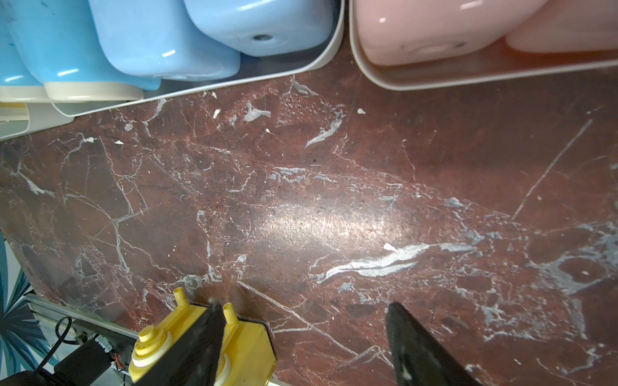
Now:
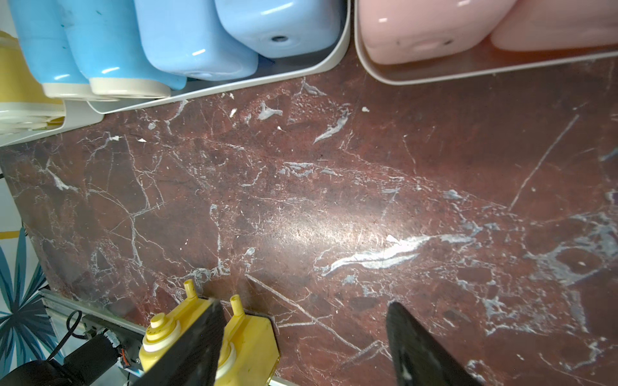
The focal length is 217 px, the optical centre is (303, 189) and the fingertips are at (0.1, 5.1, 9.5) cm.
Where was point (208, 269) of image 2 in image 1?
[199, 275]
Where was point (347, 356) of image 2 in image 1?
[343, 360]
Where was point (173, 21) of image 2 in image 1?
[135, 17]
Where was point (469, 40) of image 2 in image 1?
[482, 41]
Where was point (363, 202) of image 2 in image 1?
[359, 210]
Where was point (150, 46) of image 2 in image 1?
[111, 47]
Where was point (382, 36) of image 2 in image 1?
[383, 39]
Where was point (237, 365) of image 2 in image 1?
[232, 376]
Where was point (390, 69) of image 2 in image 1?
[389, 70]
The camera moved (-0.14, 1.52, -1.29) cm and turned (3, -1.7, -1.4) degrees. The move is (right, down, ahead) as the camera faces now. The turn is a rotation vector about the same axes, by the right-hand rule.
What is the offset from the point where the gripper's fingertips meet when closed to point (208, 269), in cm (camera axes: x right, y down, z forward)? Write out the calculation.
In image 1: (199, 275)
Lens distortion: small
Without the rotation = (199, 275) rotated by (-3, 1.7, 1.4) degrees = (202, 285)
Parallax in y = 285 - 269 = 16 px
Pixels from centre = 285 - 189 = 96 px
Depth = (focal length * move down - pixels from centre * move ahead) / parallax = (217 * 1.52 - 96 * (-1.29)) / 16 = (329.84 - (-123.84)) / 16 = 453.68 / 16 = 28.4 cm
Right of the camera ~ -12.4 cm
Down from the camera ~ 9.7 cm
Offset = (right, down, depth) - fingertips = (-12.4, 9.7, 28.4) - (0.1, 5.1, 9.5) = (-12.5, 4.6, 18.9) cm
Between the fingers? no
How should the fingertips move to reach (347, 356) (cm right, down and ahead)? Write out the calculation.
In image 1: (343, 360)
Lens distortion: small
Without the rotation = (343, 360) rotated by (-3, 1.7, 1.4) degrees = (347, 381)
Parallax in y = 381 - 356 = 25 px
Pixels from centre = 381 - 189 = 192 px
Depth = (focal length * move down - pixels from centre * move ahead) / parallax = (217 * 1.52 - 192 * (-1.29)) / 25 = (329.84 - (-247.68)) / 25 = 577.52 / 25 = 23.1 cm
Right of the camera ~ 4.6 cm
Down from the camera ~ 16.6 cm
Offset = (right, down, depth) - fingertips = (4.6, 16.6, 23.1) - (0.1, 5.1, 9.5) = (4.5, 11.5, 13.6) cm
Between the fingers? no
